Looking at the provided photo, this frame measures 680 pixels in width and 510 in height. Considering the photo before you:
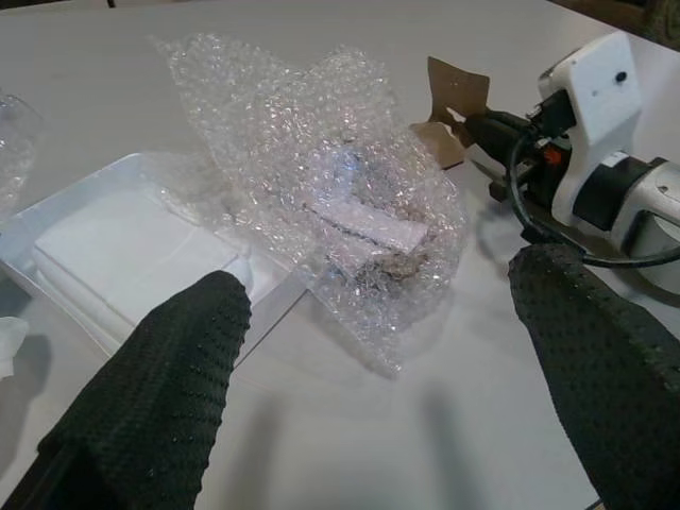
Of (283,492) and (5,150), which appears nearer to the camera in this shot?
(283,492)

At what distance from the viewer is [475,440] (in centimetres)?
19.0

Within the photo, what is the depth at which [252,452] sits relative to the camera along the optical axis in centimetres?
17.9

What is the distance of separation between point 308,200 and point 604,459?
0.189m

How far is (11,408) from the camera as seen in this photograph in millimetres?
180

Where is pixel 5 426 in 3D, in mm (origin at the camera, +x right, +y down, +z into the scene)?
(-139, 71, 175)

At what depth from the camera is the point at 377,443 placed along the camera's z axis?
186mm

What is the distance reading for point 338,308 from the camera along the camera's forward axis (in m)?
0.215

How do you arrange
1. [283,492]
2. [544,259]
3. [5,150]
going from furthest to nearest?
[5,150]
[283,492]
[544,259]

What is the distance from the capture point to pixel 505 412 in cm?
20.0

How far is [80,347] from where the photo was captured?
0.665 ft

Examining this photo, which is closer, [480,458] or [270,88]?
[480,458]

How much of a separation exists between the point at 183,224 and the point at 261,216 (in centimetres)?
4.3

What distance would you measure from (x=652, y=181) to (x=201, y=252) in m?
0.247

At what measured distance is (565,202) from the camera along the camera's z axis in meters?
0.270

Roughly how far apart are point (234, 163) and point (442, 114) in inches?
7.71

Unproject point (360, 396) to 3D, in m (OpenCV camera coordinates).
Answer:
(0.007, 0.067, 0.200)
